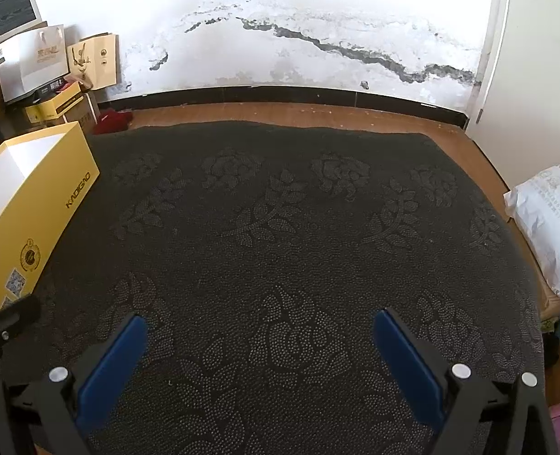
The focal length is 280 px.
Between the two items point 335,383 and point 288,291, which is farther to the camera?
point 288,291

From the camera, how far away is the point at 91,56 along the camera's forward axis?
1.092 metres

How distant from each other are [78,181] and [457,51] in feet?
6.205

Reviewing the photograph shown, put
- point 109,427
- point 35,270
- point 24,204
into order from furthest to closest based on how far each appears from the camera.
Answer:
point 35,270, point 24,204, point 109,427

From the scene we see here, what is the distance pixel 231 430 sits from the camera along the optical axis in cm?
18.3

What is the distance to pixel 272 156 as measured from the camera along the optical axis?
42.5 cm

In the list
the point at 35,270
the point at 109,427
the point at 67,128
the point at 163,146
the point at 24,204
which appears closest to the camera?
the point at 109,427

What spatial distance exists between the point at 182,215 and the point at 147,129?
28.1cm

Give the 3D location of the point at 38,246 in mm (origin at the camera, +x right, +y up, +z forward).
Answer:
(-308, -22, 259)

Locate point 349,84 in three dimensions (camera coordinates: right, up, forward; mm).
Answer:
(412, 834, 1445)

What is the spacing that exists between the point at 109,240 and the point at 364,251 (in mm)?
313

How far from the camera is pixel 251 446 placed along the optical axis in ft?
0.570

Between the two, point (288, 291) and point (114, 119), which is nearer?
point (288, 291)

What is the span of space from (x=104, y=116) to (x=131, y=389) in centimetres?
167.4

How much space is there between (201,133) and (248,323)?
0.360 m

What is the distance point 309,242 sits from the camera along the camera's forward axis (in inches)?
12.43

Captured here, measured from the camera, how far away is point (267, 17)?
1172 millimetres

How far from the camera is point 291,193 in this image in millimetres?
369

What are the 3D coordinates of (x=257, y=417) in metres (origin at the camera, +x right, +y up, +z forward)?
(-0.016, -0.157, 0.192)

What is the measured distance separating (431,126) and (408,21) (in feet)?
2.191

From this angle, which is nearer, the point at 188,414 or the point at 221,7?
the point at 188,414

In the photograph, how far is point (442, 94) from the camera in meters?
1.403

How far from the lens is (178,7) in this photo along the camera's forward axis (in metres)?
1.086
